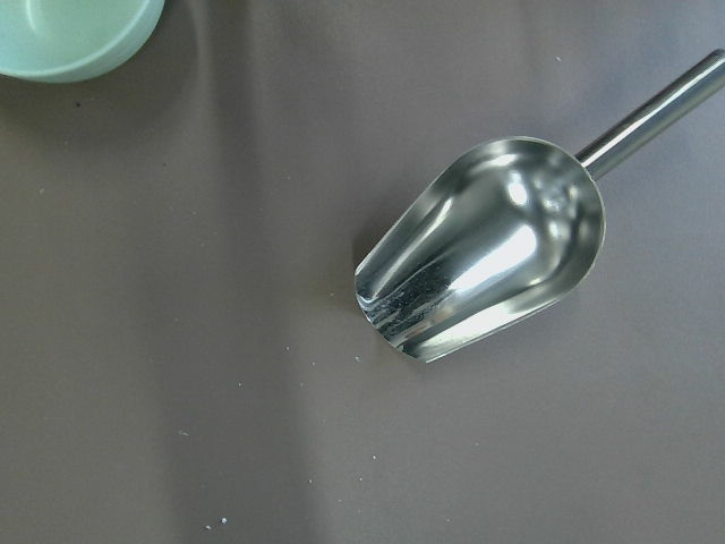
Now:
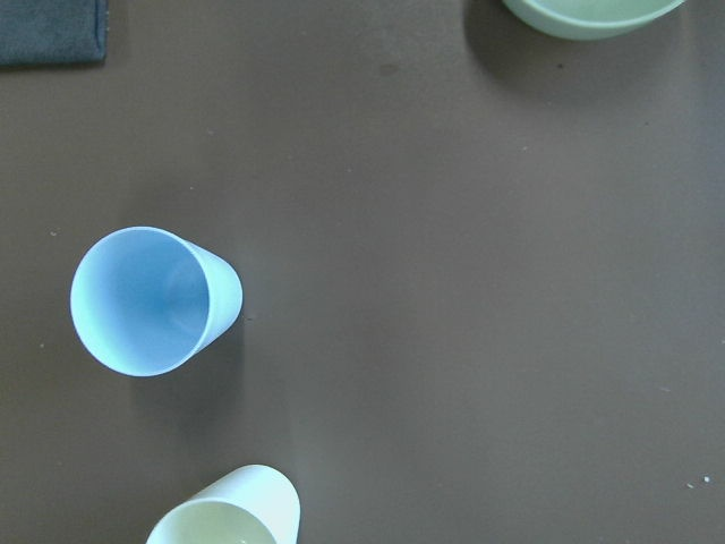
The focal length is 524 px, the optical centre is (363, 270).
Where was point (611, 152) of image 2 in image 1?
[127, 193]
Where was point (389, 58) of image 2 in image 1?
out of view
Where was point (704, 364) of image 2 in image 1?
[220, 406]
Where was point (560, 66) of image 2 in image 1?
[77, 103]
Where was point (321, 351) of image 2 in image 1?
out of view
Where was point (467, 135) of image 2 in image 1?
out of view
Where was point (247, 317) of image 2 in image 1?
out of view
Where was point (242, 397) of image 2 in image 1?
out of view
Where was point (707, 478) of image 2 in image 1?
[224, 520]
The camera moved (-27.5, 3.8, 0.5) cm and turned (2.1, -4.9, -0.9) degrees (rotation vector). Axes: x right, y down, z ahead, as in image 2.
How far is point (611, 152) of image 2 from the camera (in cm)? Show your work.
Same point in image 1: (127, 193)
Lens distortion: small
Without the rotation = (127, 193) rotated by (-2.1, 4.9, 0.9) degrees = (181, 212)
Shift in x = 181 - 611 = -430 px
Pixels from centre = 181 - 363 = -182 px
Depth = (focal length * move right - pixels from centre * move ahead) / shift = (524 * (-27.5) - (-182) * 0.5) / (-430) = (-14410 - (-91)) / (-430) = -14319 / (-430) = 33.3 cm
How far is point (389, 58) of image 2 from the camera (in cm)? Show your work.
Same point in image 1: out of view, so can't triangulate
Depth by eye: about 34.6 cm
